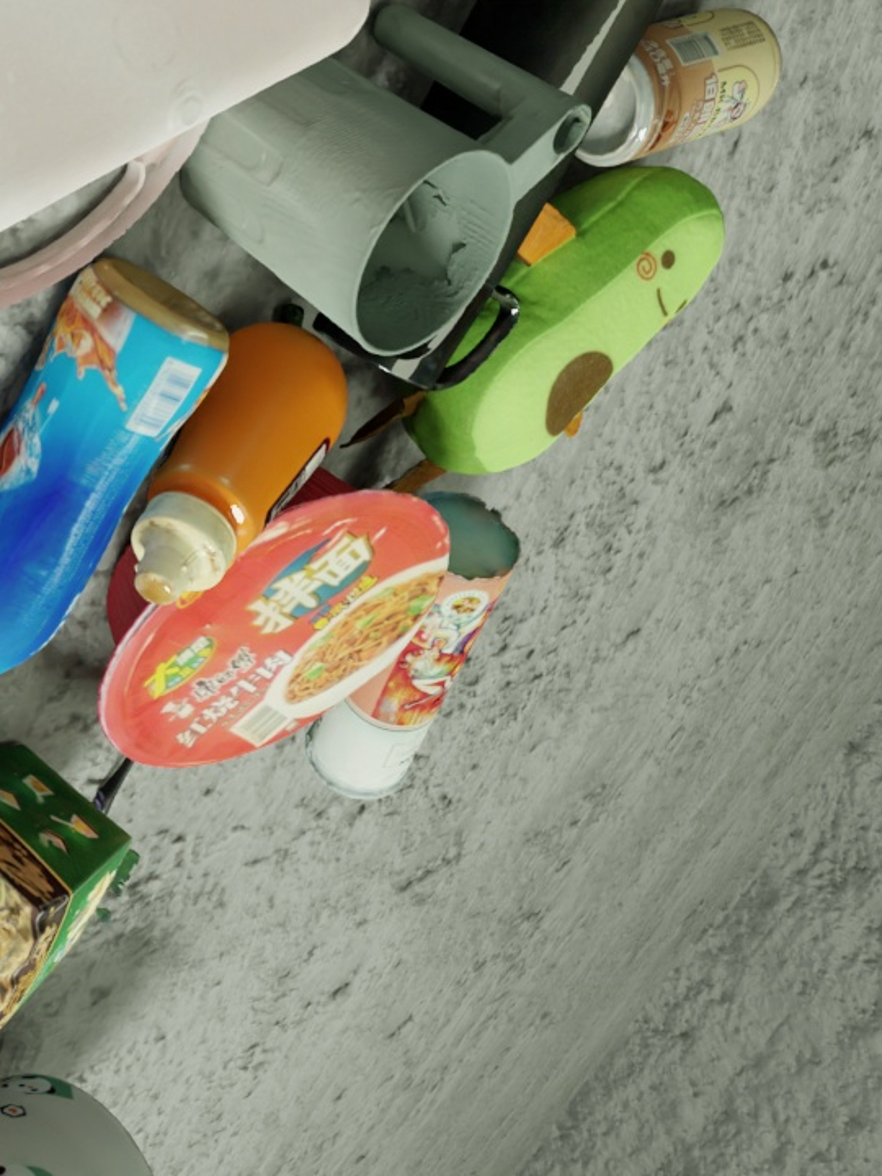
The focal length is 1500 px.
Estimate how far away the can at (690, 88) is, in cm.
72.7
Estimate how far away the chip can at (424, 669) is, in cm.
90.2
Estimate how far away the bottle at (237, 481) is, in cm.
62.7
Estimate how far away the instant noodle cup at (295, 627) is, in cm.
73.8
